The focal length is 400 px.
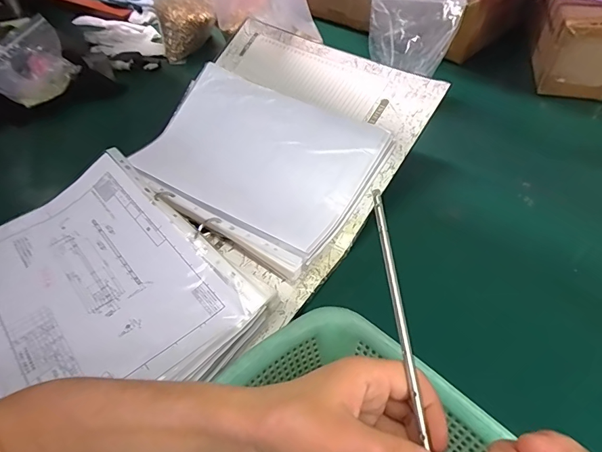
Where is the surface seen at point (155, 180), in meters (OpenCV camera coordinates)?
(-0.201, -0.061, 0.539)

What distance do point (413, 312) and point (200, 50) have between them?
73.5 centimetres

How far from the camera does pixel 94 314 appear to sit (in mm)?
393

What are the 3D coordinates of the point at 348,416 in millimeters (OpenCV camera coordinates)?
(24, 100, 211)

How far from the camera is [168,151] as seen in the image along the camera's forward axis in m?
0.569

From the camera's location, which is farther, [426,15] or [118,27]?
[118,27]

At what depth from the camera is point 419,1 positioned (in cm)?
66.9

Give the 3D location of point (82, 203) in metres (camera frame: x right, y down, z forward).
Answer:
(-0.284, -0.028, 0.501)

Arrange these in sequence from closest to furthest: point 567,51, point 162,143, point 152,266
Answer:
point 152,266
point 162,143
point 567,51

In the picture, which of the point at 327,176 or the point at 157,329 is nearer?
the point at 157,329

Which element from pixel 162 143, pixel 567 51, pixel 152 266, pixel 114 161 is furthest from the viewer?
pixel 567 51

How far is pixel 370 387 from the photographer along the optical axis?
235 millimetres

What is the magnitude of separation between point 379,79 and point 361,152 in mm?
141

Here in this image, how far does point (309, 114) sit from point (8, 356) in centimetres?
46.6

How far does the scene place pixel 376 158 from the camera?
525mm

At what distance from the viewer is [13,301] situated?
40.3 cm

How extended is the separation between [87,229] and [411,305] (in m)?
0.399

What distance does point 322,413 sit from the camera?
212 millimetres

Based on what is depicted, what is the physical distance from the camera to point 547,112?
2.471ft

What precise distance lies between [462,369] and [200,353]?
0.877ft

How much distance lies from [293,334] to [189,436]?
0.393ft

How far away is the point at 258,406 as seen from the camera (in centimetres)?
22.2
